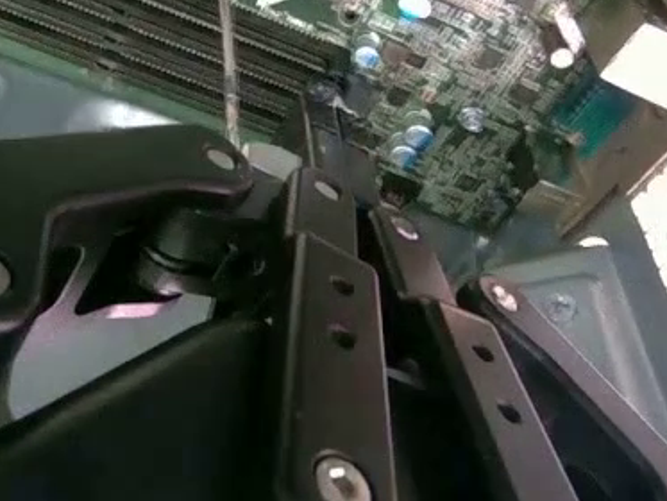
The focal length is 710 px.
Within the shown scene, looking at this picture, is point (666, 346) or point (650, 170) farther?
point (650, 170)

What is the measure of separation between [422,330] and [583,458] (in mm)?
29

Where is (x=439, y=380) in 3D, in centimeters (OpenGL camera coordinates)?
(1.3, -1.6, -9.2)

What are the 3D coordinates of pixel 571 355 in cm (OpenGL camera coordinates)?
(3.6, -1.6, -11.5)

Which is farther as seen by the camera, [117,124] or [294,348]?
[117,124]

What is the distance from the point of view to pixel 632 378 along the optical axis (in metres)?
0.17

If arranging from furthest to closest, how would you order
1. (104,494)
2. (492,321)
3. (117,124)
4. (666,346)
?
(117,124), (666,346), (492,321), (104,494)

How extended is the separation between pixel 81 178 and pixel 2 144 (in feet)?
0.04

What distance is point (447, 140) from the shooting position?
232 mm

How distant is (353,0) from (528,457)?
148mm

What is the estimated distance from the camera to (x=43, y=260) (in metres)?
0.07

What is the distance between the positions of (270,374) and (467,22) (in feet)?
0.50

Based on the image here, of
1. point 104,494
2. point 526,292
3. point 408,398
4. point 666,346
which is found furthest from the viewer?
point 526,292

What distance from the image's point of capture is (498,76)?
8.42 inches

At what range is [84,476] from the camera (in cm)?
6.1

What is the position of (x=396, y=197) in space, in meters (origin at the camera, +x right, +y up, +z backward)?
(0.021, 0.018, -0.241)

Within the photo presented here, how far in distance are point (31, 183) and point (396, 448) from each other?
0.05 metres

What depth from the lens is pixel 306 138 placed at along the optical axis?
137 mm

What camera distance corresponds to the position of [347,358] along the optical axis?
0.08 m

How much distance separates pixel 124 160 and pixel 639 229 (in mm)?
145

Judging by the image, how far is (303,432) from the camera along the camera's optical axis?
0.07 m

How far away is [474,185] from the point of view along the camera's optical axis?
244 millimetres

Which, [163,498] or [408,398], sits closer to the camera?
[163,498]
